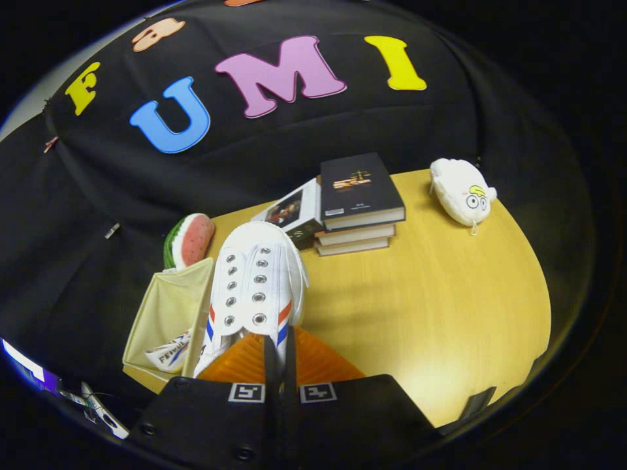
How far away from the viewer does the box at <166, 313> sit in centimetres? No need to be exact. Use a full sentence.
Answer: Measured from the camera, the box at <166, 313> is 39 cm away.
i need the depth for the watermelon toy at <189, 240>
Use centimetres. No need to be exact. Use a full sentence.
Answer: The depth of the watermelon toy at <189, 240> is 60 cm.
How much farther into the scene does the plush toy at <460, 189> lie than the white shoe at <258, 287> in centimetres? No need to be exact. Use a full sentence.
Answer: The difference in camera distance, the plush toy at <460, 189> minus the white shoe at <258, 287>, is 24 cm.
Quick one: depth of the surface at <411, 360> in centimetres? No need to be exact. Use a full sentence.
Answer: The surface at <411, 360> appears at a camera distance of 28 cm.
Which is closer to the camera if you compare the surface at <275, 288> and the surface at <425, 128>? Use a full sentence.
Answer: Checking the surface at <275, 288> against the surface at <425, 128>, the one with less depth is the surface at <275, 288>.
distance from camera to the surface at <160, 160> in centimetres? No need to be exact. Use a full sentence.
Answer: The surface at <160, 160> is at a depth of 69 cm.
